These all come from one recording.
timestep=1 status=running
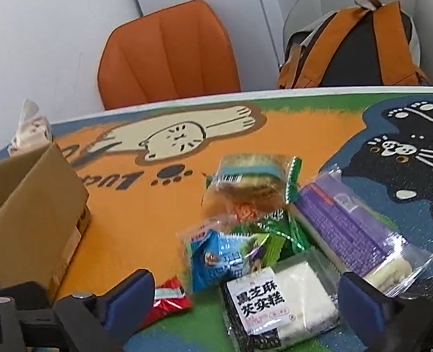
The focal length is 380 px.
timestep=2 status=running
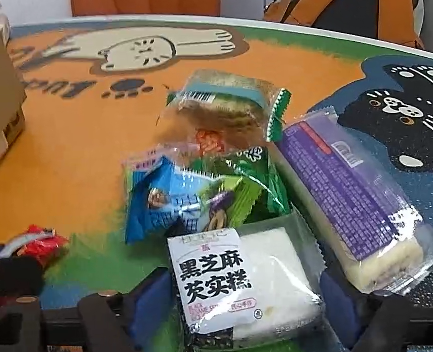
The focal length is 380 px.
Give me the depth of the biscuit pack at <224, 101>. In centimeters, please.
around 23.5 centimetres

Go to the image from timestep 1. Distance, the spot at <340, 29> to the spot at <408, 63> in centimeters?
around 19.9 centimetres

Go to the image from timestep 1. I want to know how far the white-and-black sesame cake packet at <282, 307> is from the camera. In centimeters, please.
around 20.5 centimetres

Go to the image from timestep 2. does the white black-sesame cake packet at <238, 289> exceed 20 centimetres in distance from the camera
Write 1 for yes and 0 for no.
0

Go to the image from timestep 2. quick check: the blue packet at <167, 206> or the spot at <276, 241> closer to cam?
the spot at <276, 241>

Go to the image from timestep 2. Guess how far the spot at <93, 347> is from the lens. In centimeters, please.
around 6.9 centimetres

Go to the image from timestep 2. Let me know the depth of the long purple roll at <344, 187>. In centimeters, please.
around 18.4 centimetres

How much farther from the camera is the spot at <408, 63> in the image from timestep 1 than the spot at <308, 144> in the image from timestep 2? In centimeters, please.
44.2 centimetres

